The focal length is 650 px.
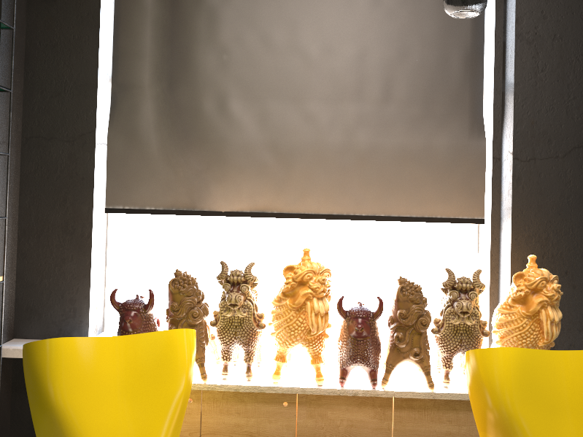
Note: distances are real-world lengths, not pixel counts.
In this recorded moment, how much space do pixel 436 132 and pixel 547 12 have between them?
864mm

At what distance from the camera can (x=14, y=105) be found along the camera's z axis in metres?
3.64

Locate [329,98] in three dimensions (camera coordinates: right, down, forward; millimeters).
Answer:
(218, -693, 3681)

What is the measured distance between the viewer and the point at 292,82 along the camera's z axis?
12.1 feet

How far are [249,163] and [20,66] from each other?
1435mm

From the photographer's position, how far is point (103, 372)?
7.99ft

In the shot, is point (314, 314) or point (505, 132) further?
point (505, 132)

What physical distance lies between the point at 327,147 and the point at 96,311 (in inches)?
66.3

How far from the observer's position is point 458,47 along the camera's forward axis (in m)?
3.65

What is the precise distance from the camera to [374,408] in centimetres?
311

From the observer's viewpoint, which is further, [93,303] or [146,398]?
[93,303]

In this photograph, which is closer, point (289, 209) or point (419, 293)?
point (419, 293)

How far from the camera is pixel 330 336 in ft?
13.1

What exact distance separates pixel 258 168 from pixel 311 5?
99 cm

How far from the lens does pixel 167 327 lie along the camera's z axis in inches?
159

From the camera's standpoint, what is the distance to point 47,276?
12.3ft

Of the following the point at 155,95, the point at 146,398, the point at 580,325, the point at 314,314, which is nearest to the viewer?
the point at 146,398

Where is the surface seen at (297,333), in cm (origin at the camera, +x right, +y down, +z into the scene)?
(3, 54, 305)

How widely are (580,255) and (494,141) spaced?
2.53ft

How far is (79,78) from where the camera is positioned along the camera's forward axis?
3716 millimetres

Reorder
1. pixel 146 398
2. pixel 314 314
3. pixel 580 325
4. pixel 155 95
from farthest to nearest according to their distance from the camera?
pixel 155 95
pixel 580 325
pixel 314 314
pixel 146 398

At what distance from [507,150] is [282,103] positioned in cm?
129

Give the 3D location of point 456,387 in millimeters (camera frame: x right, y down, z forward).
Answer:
(791, 809, 3147)
